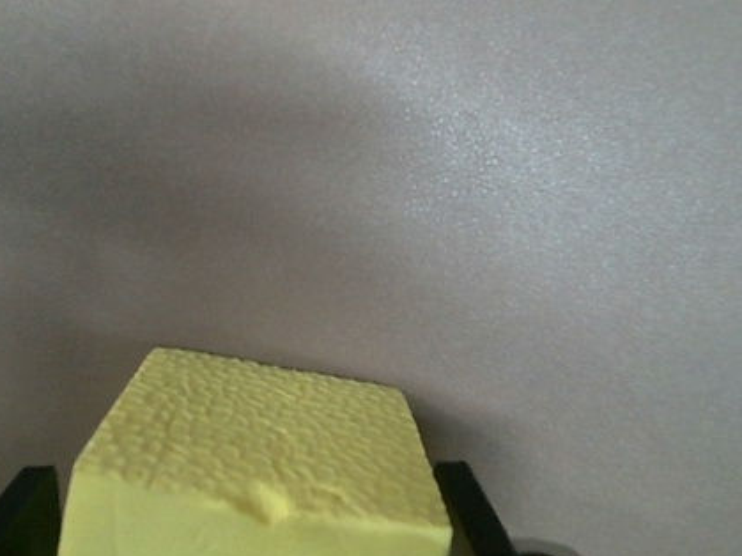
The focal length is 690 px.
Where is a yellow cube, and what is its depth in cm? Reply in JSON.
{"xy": [255, 507], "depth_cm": 10.2}
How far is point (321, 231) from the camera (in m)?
0.152
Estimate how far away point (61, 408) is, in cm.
16.0
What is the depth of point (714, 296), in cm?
15.2
